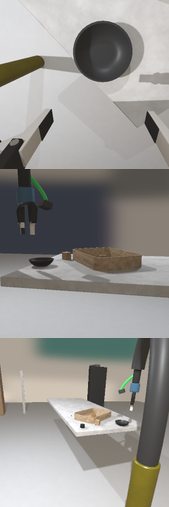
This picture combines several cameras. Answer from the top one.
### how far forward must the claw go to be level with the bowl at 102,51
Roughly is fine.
About 11 cm

